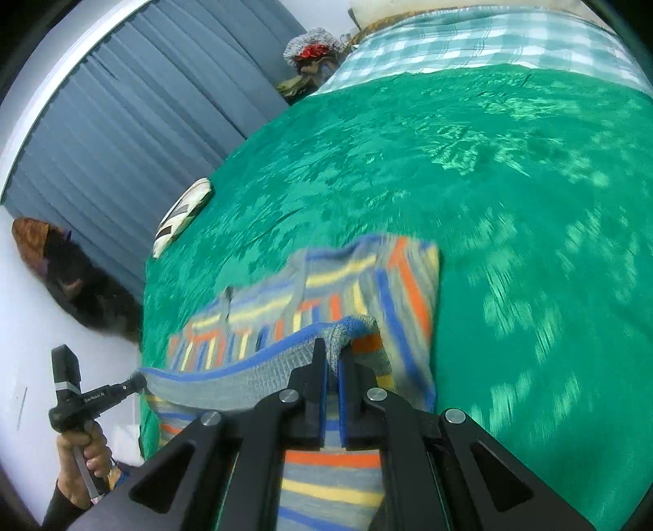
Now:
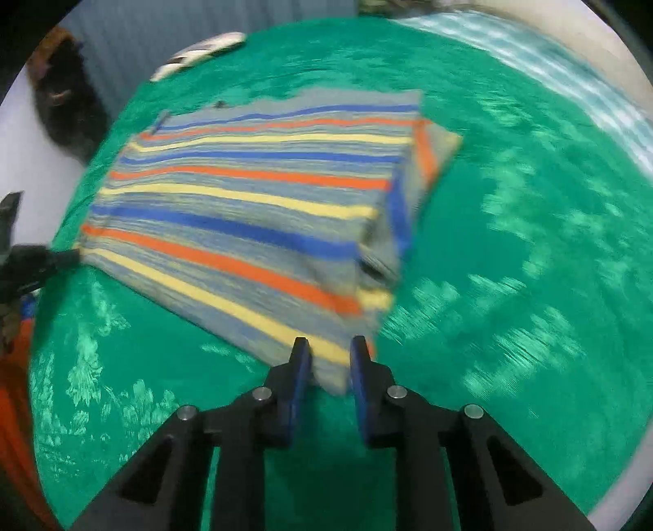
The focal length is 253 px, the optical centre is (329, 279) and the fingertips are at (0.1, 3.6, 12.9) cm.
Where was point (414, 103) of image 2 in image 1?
[384, 226]
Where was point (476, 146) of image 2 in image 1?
[457, 238]
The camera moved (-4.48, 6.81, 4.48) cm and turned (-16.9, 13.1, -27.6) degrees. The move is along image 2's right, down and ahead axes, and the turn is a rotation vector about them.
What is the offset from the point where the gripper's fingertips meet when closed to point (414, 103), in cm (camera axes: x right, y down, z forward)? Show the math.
In image 1: (384, 226)
Lens distortion: too large to triangulate
Estimated depth ≈ 19.4 cm
Right of the camera ≈ 8.3 cm
Down from the camera ≈ -17.4 cm
Offset = (right, down, depth) − fingertips = (8.3, -17.4, 19.4) − (0.1, 3.6, 12.9) = (8.2, -21.0, 6.5) cm
Is that point where the fingertips would close? no
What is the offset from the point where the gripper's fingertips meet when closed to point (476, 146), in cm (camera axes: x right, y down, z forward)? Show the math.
In image 1: (457, 238)
Lens distortion: too large to triangulate
Estimated depth ≈ 17.1 cm
Right of the camera ≈ 12.9 cm
Down from the camera ≈ -11.7 cm
Offset = (right, down, depth) − fingertips = (12.9, -11.7, 17.1) − (0.1, 3.6, 12.9) = (12.8, -15.3, 4.2) cm
Is that point where the fingertips would close? no
